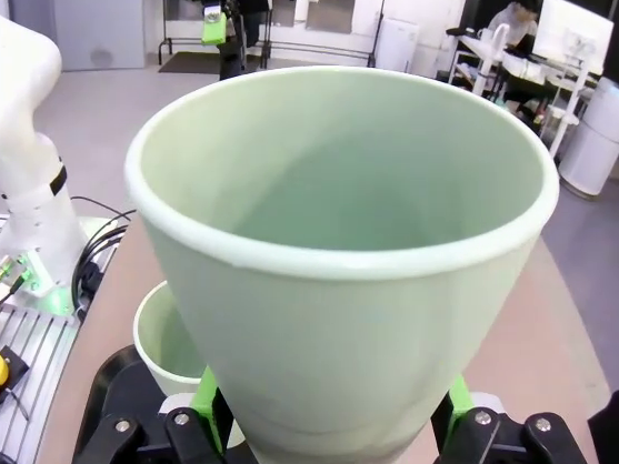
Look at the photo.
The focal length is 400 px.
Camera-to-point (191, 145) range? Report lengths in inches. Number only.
3.6
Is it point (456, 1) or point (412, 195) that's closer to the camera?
point (412, 195)
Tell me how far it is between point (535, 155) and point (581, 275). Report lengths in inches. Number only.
89.3
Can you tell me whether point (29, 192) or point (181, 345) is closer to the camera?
point (181, 345)
